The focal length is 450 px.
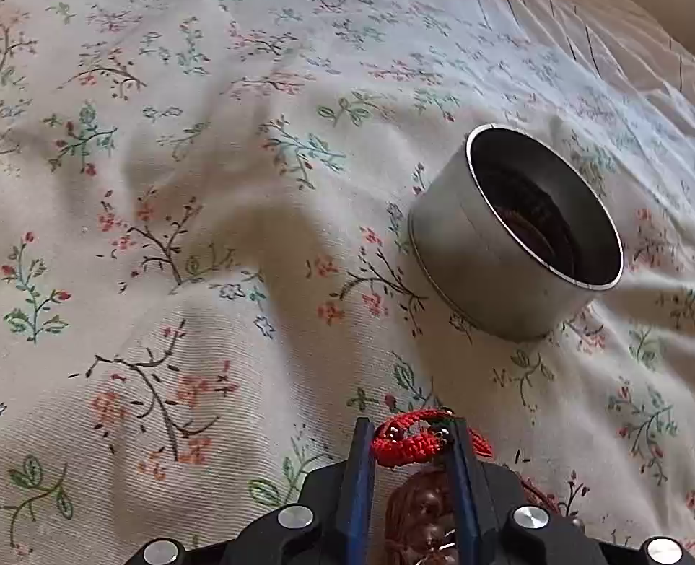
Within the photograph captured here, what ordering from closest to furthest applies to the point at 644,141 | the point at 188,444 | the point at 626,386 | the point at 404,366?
the point at 188,444, the point at 404,366, the point at 626,386, the point at 644,141

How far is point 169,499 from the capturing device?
0.359 ft

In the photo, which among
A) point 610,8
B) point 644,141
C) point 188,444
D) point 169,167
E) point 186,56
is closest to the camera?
point 188,444

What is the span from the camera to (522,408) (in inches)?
6.71

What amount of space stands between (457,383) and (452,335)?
0.074ft

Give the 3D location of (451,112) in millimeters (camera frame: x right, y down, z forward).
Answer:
(62, -107, 260)

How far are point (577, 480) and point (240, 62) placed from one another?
1.060 ft

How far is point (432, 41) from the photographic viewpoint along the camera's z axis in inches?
14.58

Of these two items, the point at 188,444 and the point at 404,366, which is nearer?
the point at 188,444

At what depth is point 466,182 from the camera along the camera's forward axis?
173 mm

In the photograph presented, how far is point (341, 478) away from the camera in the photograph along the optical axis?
9.4cm

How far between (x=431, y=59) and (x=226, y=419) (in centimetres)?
32.3

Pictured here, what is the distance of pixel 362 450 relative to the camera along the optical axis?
104 millimetres

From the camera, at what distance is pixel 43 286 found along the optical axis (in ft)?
0.523

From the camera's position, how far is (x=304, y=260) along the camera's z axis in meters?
0.172

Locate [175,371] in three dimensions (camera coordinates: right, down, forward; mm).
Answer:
(-57, 28, 137)

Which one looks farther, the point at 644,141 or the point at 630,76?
the point at 630,76

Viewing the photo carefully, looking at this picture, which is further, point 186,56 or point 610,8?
point 610,8

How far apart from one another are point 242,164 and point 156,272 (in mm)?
62

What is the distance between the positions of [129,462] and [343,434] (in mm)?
72

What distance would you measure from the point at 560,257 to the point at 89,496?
0.248 m

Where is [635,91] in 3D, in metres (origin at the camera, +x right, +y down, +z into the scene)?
(0.384, -0.277, 0.479)

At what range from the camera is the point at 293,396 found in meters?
0.147
